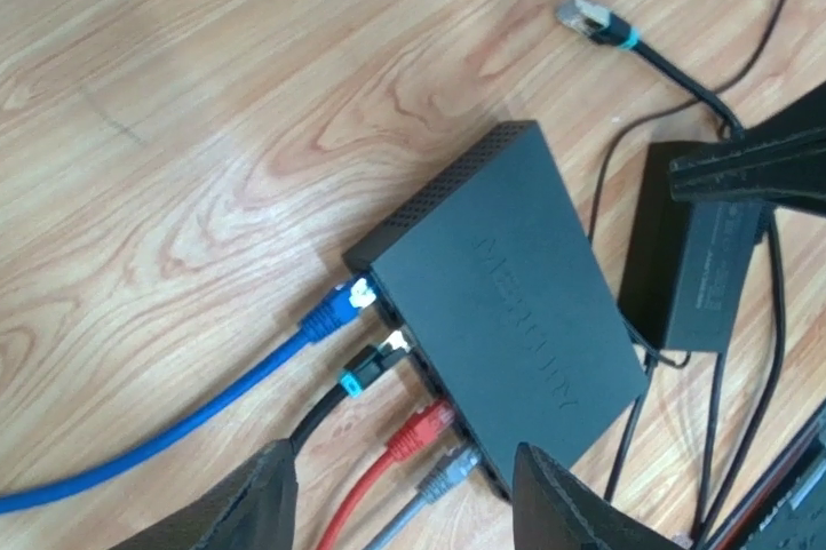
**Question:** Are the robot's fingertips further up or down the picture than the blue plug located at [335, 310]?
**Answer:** The robot's fingertips are further down in the picture.

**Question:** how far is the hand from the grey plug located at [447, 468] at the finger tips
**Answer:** About 7.8 inches straight-line.

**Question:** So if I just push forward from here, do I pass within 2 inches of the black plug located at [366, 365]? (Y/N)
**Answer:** N

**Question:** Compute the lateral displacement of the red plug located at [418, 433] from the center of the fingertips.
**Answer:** Probably 0.2 inches to the right.

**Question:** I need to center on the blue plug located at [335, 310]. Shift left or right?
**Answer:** Pretty sure it's left.

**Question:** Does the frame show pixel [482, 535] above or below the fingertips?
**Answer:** In the frame, pixel [482, 535] is below the fingertips.

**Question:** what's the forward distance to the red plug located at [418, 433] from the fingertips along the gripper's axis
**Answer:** Looks like 4.3 inches.

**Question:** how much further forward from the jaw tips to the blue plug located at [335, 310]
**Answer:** It's 4.9 inches.

